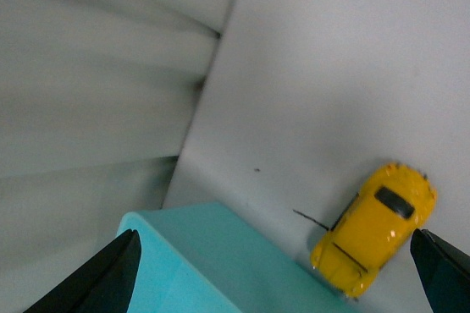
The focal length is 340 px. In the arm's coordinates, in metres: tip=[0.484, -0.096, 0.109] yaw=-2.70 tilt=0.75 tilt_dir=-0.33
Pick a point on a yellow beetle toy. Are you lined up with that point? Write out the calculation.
Yellow beetle toy: pixel (374, 227)
Spot straight below the gripper: (374, 189)
Error right in the picture ≈ 0.003 m
Error up in the picture ≈ -0.025 m
Picture right, in the arm's axes = (cos(yaw), sin(yaw)) = (cos(-2.70), sin(-2.70)) = (-0.904, -0.427)
Picture up, in the arm's axes = (-sin(yaw), cos(yaw)) = (0.427, -0.904)
Move = error right · picture right + error up · picture up = 0.003 · (-0.904, -0.427) + (-0.025) · (0.427, -0.904) = (-0.013, 0.021) m
New position = tip + move = (0.484, -0.096) + (-0.013, 0.021) = (0.471, -0.075) m
Distance to move = √((-0.013)² + 0.021²) = 0.025 m
Lined up (within 0.02 m)? 0.025 ≥ 0.02, so no
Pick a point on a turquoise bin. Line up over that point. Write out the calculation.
Turquoise bin: pixel (223, 291)
Spot straight below the gripper: (374, 189)
Error right in the picture ≈ -0.072 m
Error up in the picture ≈ -0.063 m
Picture right, in the arm's axes = (cos(yaw), sin(yaw)) = (cos(-2.70), sin(-2.70)) = (-0.904, -0.427)
Picture up, in the arm's axes = (-sin(yaw), cos(yaw)) = (0.427, -0.904)
Move = error right · picture right + error up · picture up = -0.072 · (-0.904, -0.427) + (-0.063) · (0.427, -0.904) = (0.038, 0.088) m
New position = tip + move = (0.484, -0.096) + (0.038, 0.088) = (0.522, -0.008) m
Distance to move = √(0.038² + 0.088²) = 0.096 m
Lined up before moving (within 0.02 m)? 0.096 ≥ 0.02, so no
